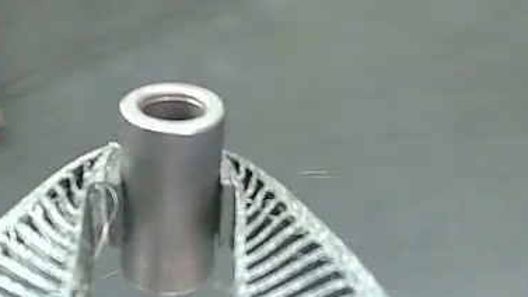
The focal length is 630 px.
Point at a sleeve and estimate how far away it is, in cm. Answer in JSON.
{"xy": [172, 210], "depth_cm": 12.2}
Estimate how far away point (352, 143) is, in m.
0.31
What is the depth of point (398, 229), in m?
0.29
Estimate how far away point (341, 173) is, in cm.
30.5
